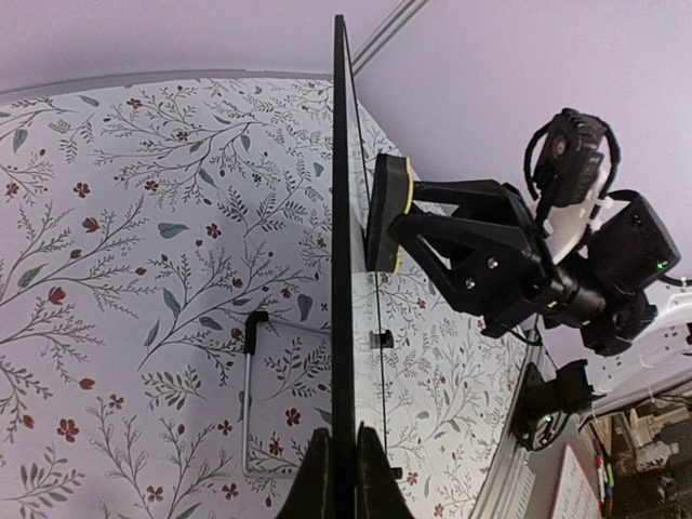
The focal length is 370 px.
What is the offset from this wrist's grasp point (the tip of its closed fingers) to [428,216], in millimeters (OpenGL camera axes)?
(47, 73, -105)

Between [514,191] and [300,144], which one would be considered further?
[300,144]

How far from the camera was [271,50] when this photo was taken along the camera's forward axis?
0.56 m

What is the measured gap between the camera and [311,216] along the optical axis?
0.47 meters

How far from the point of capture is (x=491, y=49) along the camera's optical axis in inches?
23.81

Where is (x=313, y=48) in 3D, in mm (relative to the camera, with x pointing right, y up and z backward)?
(-56, 392, -623)

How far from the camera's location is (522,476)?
485mm

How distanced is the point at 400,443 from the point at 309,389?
0.13 meters

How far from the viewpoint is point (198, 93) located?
444 mm

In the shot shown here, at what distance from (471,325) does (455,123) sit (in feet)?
1.33

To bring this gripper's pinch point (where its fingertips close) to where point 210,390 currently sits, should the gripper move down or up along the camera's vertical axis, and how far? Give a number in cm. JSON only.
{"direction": "down", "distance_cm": 6.2}

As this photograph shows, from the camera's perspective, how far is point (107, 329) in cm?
24.9

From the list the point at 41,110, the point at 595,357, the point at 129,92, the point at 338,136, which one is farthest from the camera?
the point at 595,357

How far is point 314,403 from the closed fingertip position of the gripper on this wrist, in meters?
0.26

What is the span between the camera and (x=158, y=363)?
264mm

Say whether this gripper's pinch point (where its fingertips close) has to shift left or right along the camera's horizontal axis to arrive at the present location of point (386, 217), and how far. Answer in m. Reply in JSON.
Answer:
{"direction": "right", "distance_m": 0.024}

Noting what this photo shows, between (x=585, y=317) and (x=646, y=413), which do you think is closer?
(x=585, y=317)

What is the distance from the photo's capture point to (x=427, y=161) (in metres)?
0.77

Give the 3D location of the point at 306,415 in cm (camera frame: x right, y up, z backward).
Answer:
(-3.5, -15.3, -32.7)

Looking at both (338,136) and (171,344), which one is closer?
(338,136)

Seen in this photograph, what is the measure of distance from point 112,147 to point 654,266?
19.44 inches

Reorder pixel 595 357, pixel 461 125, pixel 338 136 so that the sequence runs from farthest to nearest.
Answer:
pixel 461 125 > pixel 595 357 > pixel 338 136

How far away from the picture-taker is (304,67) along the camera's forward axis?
67.1 centimetres

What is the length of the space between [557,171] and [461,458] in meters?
0.40

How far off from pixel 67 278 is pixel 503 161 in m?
0.73

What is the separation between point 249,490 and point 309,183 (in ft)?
1.26

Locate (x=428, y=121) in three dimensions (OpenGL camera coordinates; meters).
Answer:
(0.182, 0.283, -0.735)
